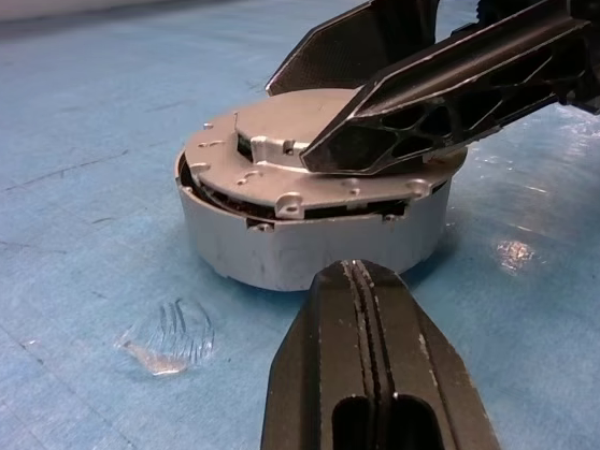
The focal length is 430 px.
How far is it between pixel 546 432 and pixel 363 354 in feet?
0.230

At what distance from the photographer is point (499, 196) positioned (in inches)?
7.65

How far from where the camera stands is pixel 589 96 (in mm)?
115

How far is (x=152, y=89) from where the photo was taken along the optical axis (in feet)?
1.079

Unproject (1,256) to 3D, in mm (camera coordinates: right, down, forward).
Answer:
(-114, 12, 164)

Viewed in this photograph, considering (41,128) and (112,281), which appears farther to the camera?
(41,128)

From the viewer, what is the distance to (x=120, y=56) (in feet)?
1.367

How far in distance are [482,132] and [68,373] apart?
13.0 centimetres

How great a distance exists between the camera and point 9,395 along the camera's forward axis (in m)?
0.113

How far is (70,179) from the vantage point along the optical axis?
0.214 meters

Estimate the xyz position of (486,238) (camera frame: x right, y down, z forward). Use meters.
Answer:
(0.075, 0.006, 0.167)

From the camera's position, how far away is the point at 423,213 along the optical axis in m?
0.119

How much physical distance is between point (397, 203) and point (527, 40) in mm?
51

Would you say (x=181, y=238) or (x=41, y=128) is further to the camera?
(x=41, y=128)

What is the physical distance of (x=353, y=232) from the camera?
0.114m

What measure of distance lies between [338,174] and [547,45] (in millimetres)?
60

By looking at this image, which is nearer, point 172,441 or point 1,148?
point 172,441

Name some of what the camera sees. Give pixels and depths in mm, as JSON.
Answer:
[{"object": "lid", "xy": [308, 174], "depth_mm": 121}, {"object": "motor housing", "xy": [296, 237], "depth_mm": 113}]
